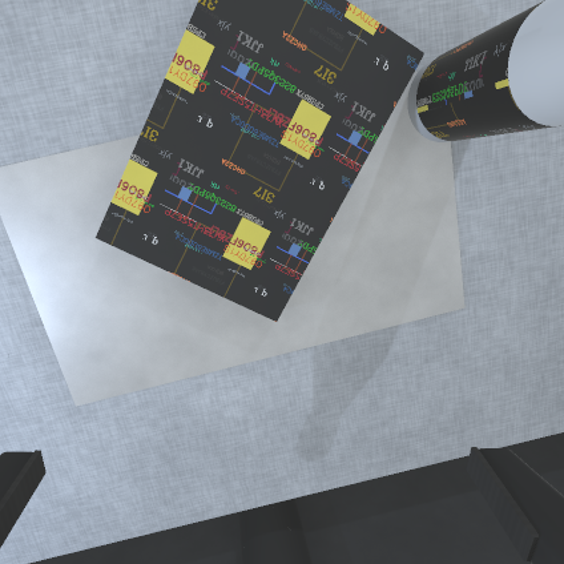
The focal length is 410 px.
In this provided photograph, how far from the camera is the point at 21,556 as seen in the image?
0.391 m

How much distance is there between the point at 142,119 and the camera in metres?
0.312

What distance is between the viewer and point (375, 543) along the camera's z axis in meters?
0.544

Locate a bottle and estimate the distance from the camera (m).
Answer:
[531,68], 0.216 m

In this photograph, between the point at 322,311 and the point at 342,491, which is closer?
the point at 322,311

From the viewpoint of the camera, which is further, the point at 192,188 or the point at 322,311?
the point at 322,311

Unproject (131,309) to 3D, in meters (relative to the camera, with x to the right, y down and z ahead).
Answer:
(-0.131, 0.024, 0.346)

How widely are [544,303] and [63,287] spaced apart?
0.445m

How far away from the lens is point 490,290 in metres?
0.401

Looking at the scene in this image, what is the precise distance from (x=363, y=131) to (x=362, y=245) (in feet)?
0.319

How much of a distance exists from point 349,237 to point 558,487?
505 millimetres

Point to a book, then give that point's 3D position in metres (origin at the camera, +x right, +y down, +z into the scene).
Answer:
(257, 129), at (-0.019, -0.112, 0.302)

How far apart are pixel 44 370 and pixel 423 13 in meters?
0.430

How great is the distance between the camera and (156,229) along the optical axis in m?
0.307

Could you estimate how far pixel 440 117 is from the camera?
30.6 centimetres

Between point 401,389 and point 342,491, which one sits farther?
point 342,491

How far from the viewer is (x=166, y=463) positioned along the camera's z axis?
391 mm

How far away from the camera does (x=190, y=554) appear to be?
1.857 feet

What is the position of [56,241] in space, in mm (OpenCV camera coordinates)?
(-184, -33, 322)
